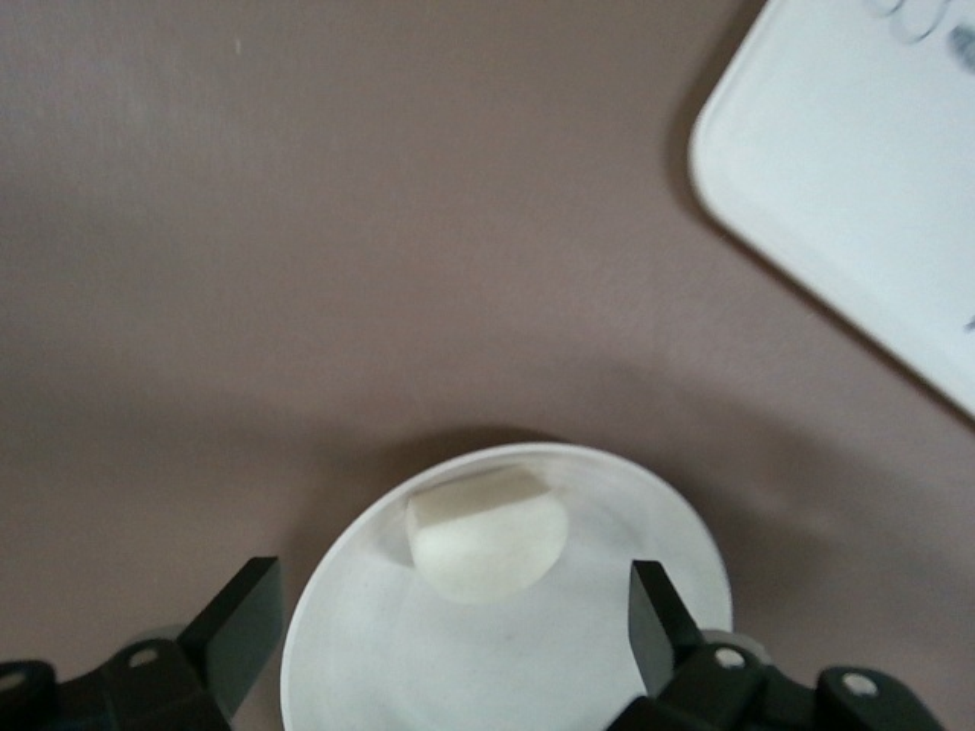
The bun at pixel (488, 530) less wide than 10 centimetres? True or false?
true
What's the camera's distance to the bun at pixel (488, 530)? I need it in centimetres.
Roughly 25.7 centimetres from the viewpoint.
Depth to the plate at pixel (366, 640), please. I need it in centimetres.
It's roughly 25.6 centimetres from the lens.
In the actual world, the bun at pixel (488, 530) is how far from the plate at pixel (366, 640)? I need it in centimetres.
Estimated: 7.2 centimetres.
